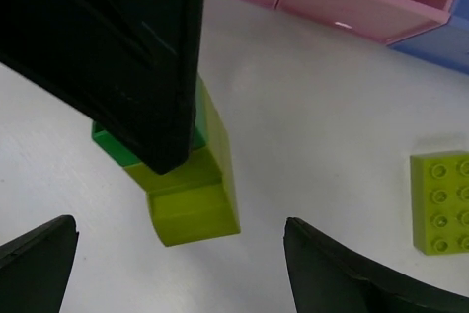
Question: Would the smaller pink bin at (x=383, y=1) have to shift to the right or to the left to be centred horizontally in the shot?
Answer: left

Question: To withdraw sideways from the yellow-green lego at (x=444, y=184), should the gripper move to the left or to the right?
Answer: left

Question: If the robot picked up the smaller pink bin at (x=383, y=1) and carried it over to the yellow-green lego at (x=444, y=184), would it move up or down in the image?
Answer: down

